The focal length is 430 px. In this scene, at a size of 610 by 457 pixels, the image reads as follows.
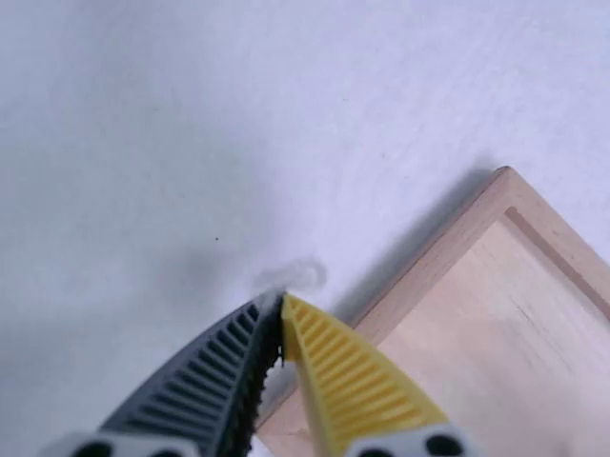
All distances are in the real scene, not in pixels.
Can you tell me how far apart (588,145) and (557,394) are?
0.09m

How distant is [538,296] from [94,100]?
0.538 ft

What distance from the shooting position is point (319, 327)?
110 mm

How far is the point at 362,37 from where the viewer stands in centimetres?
14.8

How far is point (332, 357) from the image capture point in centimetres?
9.9

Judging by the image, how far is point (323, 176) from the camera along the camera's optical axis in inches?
5.74

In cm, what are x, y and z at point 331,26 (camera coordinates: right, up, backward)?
(0.9, 6.9, -14.7)

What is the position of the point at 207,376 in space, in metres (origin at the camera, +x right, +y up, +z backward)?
(-0.021, -0.032, -0.092)

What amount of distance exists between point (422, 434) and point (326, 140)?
9.7 cm

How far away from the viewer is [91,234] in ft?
0.46

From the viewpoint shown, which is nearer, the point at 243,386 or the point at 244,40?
the point at 243,386

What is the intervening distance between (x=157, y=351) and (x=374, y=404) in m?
0.08

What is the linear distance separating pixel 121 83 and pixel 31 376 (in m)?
0.10

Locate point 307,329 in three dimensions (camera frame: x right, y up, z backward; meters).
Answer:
(0.001, -0.026, -0.109)

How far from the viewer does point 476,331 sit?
0.15m

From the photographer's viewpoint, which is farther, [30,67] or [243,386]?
[30,67]

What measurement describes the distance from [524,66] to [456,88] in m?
0.03

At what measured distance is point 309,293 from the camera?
0.14 metres

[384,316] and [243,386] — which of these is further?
[384,316]

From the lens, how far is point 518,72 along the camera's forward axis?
0.15 metres

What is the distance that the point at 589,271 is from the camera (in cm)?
15.2
